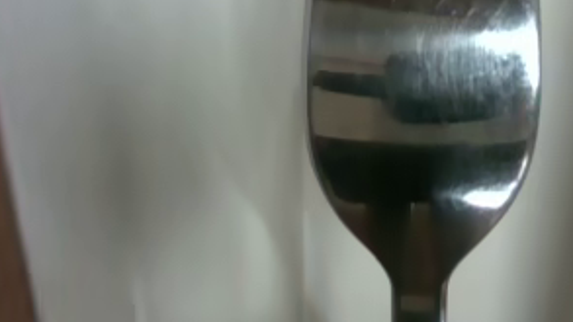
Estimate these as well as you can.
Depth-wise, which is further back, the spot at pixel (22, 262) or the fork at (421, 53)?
The spot at pixel (22, 262)

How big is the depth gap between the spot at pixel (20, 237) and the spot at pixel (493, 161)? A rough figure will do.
11 centimetres

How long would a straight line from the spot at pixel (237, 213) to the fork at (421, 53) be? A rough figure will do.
8 centimetres

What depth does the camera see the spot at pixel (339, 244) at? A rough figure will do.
15 centimetres

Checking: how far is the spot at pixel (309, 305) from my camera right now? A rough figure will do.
16 centimetres

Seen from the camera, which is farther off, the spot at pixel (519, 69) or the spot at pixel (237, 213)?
The spot at pixel (237, 213)

